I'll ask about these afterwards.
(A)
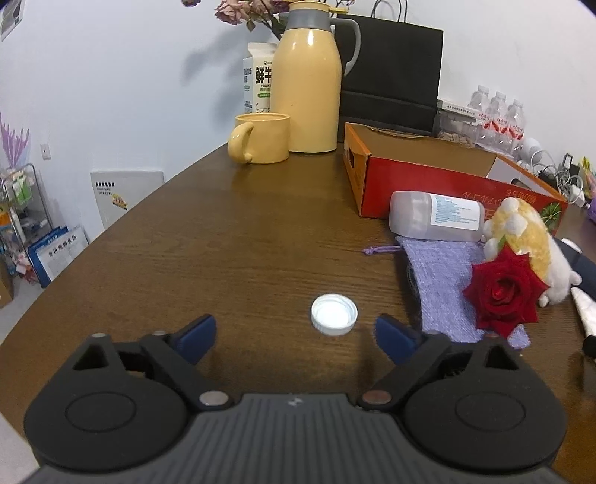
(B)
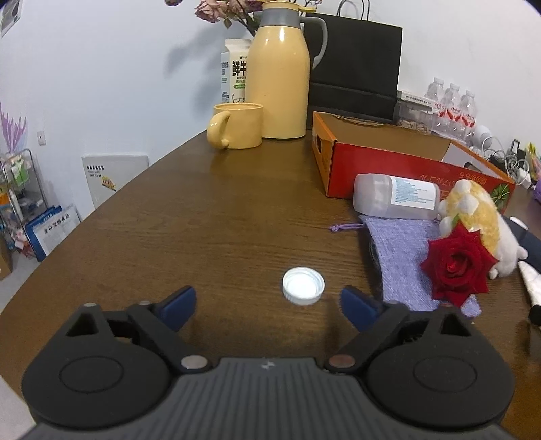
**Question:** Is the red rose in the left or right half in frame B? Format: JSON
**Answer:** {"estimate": "right"}

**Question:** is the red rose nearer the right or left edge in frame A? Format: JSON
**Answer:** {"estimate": "right"}

